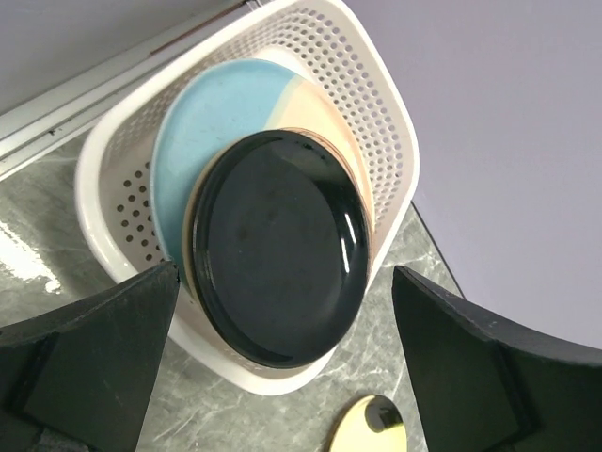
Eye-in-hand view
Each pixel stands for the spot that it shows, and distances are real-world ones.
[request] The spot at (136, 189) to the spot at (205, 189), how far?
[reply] 12.7 cm
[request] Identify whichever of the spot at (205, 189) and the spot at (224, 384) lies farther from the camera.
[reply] the spot at (224, 384)
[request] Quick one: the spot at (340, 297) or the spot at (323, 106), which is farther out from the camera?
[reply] the spot at (323, 106)
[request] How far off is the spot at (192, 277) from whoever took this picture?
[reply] 19.6 cm
